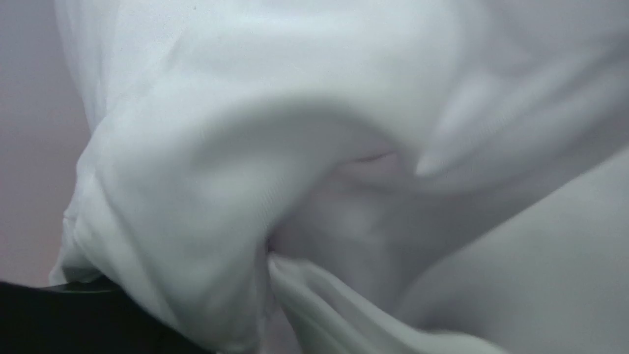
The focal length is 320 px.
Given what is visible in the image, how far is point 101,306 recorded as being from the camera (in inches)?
2.51

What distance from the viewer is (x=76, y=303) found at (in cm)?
5.7

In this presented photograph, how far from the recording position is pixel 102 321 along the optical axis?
0.064m

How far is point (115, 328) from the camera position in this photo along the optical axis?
68mm

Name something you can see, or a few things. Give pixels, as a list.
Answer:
- white shirt (295, 147)
